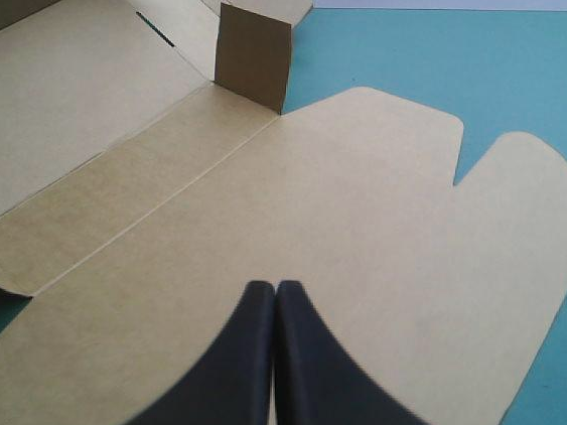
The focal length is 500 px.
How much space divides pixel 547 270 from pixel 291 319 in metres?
0.306

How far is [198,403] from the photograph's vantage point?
0.234 ft

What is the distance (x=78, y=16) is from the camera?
1.684ft

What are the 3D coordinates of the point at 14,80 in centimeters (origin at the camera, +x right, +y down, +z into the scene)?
(-25.0, -12.3, 45.4)

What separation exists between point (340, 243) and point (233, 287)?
0.280 ft

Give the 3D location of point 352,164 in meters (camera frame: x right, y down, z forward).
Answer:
(0.060, -0.041, 0.428)

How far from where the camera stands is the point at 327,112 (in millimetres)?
486

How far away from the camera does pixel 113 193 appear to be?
402 mm

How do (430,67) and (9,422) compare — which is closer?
(9,422)

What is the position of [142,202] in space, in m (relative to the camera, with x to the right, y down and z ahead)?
(-0.113, -0.008, 0.397)

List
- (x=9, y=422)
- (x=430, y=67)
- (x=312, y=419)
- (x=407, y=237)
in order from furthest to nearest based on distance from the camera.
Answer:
(x=430, y=67)
(x=407, y=237)
(x=9, y=422)
(x=312, y=419)

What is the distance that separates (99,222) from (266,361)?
32.6 cm

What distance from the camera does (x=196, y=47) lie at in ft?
1.763

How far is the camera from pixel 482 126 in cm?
47.9

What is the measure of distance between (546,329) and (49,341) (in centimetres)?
30.6

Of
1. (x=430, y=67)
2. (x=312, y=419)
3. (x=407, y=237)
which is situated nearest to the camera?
(x=312, y=419)

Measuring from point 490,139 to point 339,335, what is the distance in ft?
0.850

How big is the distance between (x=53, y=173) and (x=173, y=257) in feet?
0.463

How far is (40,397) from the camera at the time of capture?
285 millimetres

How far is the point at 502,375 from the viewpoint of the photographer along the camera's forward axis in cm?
29.7

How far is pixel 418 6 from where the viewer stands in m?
0.708

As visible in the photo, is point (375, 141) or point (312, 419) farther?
point (375, 141)

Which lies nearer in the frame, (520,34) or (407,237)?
(407,237)
